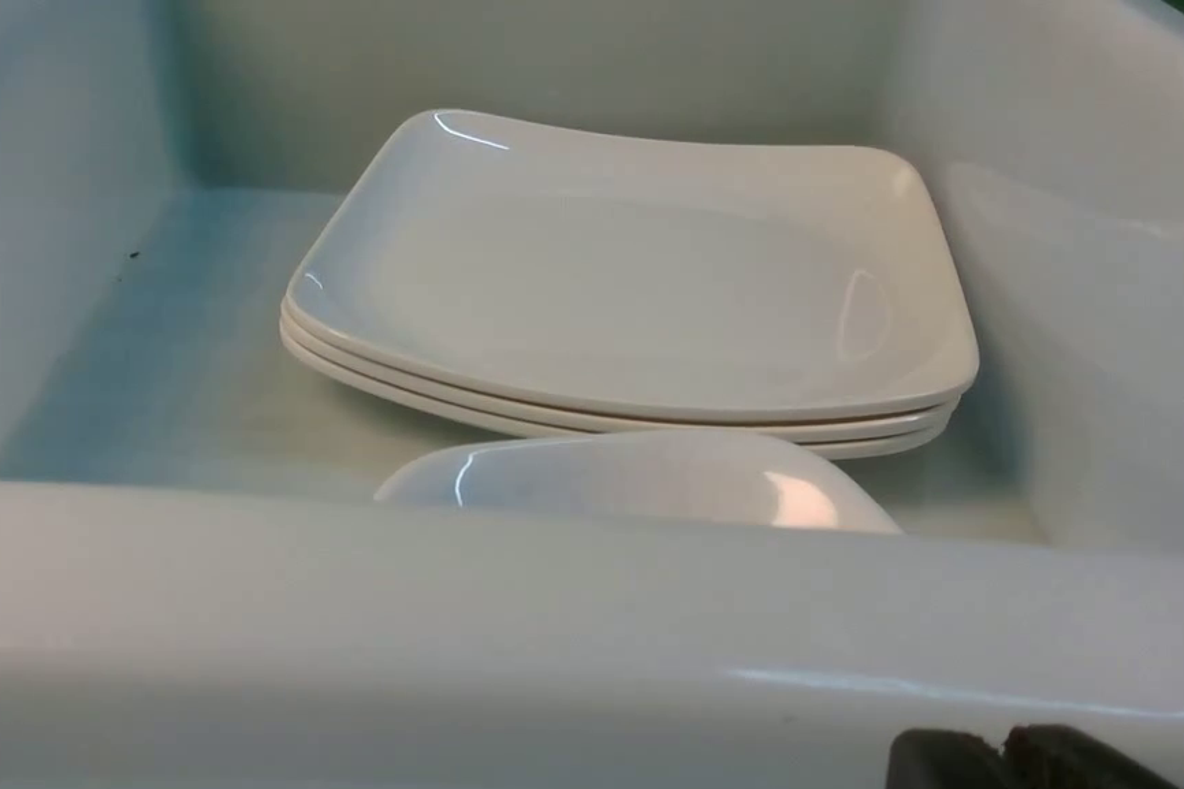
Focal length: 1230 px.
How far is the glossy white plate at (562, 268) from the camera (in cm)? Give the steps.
Real span ≈ 23.0 cm
Opposite edges: (316, 243), (962, 301)
Span in pixels = √((962 − 316)² + (301 − 243)²) = 649 px
Depth = focal length × real span / span in pixels = 1230 × 23.0 / 649 = 43.6 cm
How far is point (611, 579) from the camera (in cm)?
13.0
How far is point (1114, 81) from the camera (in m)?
0.371
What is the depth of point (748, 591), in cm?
12.9
